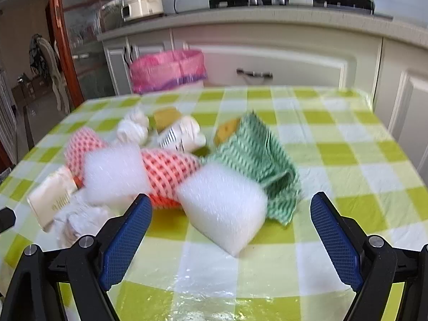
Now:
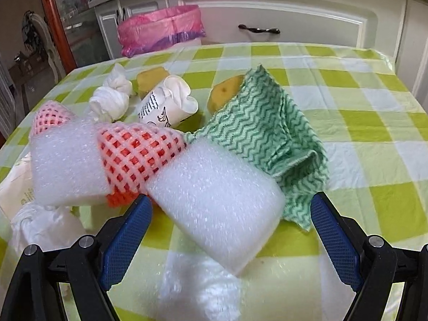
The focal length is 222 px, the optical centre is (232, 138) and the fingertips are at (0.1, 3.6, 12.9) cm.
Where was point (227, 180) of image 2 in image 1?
[230, 185]
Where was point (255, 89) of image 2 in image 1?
[248, 128]
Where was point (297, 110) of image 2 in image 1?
[277, 144]
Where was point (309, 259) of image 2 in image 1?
[287, 245]
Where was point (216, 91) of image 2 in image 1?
[221, 129]
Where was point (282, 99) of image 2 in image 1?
[268, 136]
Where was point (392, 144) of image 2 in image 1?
[358, 166]
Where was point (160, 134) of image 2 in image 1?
[183, 157]
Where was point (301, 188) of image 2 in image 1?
[280, 196]
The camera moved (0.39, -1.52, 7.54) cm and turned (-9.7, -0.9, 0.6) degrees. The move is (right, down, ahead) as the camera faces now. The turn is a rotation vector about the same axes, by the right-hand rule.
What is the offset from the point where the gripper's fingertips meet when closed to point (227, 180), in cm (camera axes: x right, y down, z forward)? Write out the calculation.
Same point in image 1: (230, 185)
Lens distortion: small
With the camera's turn undone = (230, 185) rotated by (9.7, 0.9, -0.6) degrees = (234, 147)
Shift in y = 147 − 180 = -33 px
Pixels from centre = 147 − 138 = 9 px
Depth = (focal length × move down − pixels from centre × move ahead) ÷ shift = (222 × (-1.52) − 9 × 7.54) ÷ (-33) = (-337.44 − 67.86) ÷ (-33) = -405.3 ÷ (-33) = 12.3 cm
Right of the camera = (x − centre x) × depth ÷ focal length = (227 − 232) × 12.3 ÷ 222 = -0.3 cm
Down from the camera = (y − centre y) × depth ÷ focal length = (180 − 138) × 12.3 ÷ 222 = 2.3 cm
From the fingertips = (right, down, depth) − fingertips = (-0.3, 2.3, 12.3) − (0.1, 3.6, 12.9) = (-0.4, -1.3, -0.6) cm
If I closed now, would that point be between the fingertips? maybe
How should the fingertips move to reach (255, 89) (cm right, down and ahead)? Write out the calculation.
Same point in image 1: (248, 128)
Lens distortion: small
With the camera's turn undone = (248, 128) rotated by (9.7, 0.9, -0.6) degrees = (252, 89)
Shift in x = 252 − 255 = -3 px, too small to triangulate
Depth by eye ≈ 19.0 cm
Right of the camera = (x − centre x) × depth ÷ focal length = (255 − 232) × 19.0 ÷ 222 = 2.0 cm
Down from the camera = (y − centre y) × depth ÷ focal length = (89 − 138) × 19.0 ÷ 222 = -4.2 cm
From the fingertips = (right, down, depth) − fingertips = (2.0, -4.2, 19.0) − (0.1, 3.6, 12.9) = (1.9, -7.8, 6.1) cm
If I closed now, would that point be between the fingertips? no
